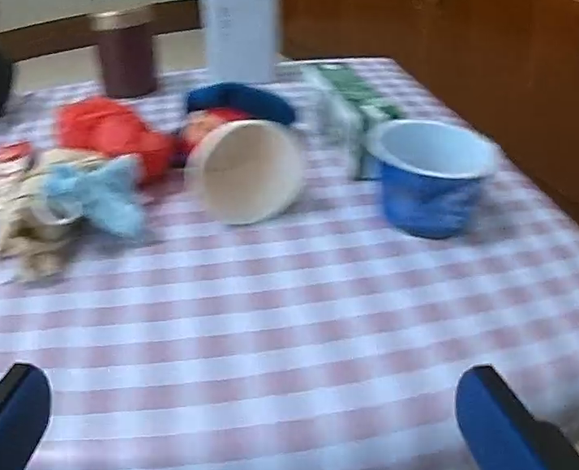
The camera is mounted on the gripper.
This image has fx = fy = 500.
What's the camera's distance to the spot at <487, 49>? 45.2 in
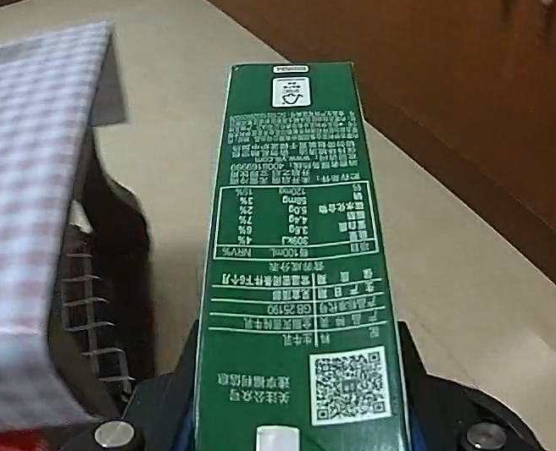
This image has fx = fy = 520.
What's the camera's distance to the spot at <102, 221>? 30.8 in
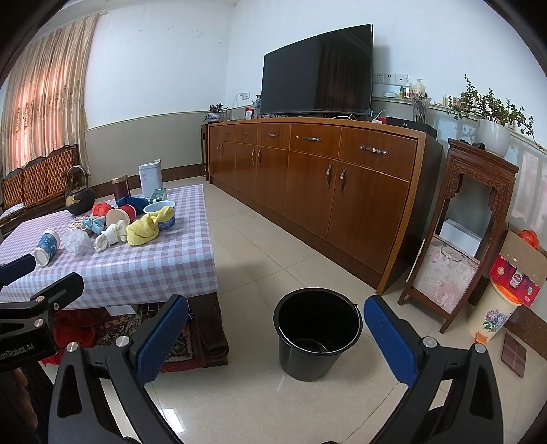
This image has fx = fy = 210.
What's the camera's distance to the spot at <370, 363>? 23.4 in
